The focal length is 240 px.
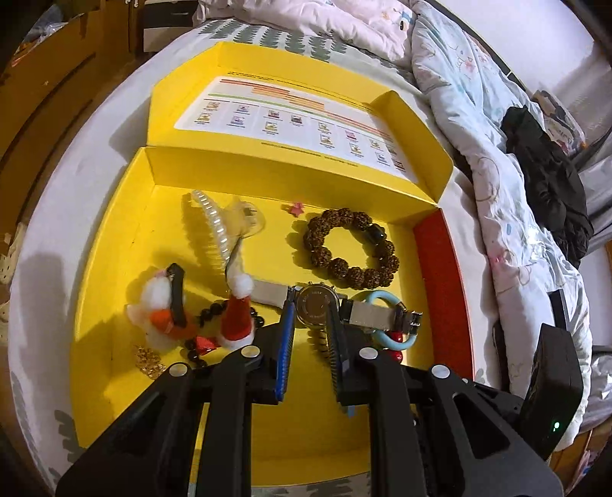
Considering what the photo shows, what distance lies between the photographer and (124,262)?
16.2 centimetres

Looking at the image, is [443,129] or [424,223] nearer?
[424,223]

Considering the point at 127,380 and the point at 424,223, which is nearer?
the point at 127,380

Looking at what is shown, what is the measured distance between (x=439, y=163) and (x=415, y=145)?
0.06 meters

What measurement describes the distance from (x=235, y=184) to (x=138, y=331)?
16.2 cm

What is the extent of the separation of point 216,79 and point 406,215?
0.33 metres

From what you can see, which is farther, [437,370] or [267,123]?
[267,123]

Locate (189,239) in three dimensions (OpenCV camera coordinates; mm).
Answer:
(-106, -9, 196)

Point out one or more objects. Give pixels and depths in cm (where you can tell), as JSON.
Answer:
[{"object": "Santa hat clip", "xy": [239, 314], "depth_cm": 14.2}, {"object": "brown bead bracelet", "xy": [350, 249]}, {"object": "wristwatch", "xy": [316, 306]}, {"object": "light blue bangle", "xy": [384, 338]}, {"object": "yellow box", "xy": [115, 268], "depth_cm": 14.6}, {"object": "pearl hair clip", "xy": [214, 229], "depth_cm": 18.7}]

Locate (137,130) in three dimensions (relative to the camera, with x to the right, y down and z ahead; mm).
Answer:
(-205, -144, 206)

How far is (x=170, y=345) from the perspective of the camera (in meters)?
0.14

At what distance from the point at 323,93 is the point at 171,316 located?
37.9 centimetres

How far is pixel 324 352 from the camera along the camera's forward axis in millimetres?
187

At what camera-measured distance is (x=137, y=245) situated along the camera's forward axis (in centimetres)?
17.7

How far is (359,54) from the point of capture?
1.571 ft

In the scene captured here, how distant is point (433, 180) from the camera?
0.26 metres

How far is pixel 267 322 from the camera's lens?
18.5cm

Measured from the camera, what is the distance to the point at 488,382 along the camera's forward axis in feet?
0.83
